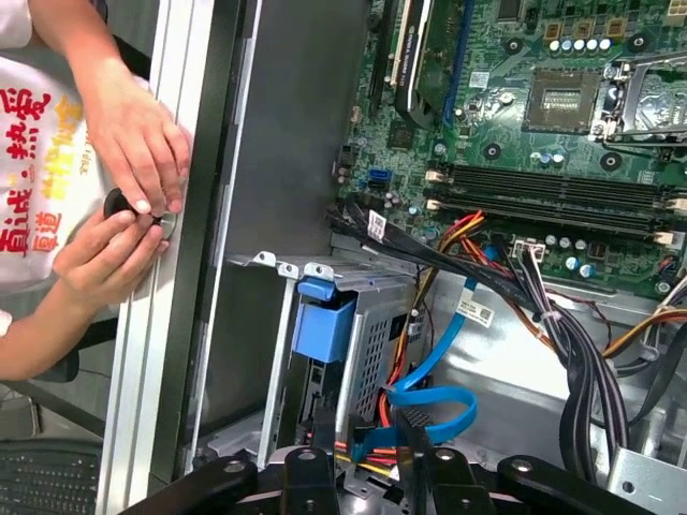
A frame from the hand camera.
Which object, the point at (245, 493) or the point at (292, 131), has more distance to the camera? the point at (292, 131)
Which is farther from the spot the photo was taken from, the point at (179, 371) or the point at (421, 472)? the point at (179, 371)
What's the distance from my viewpoint to the point at (540, 39)? In mm, please. 291 millimeters
Of the point at (497, 392) and the point at (254, 221), which one is farther from the camera? the point at (497, 392)
Please give distance of the point at (497, 392) from the point at (254, 221). In mm, please. 220 millimeters
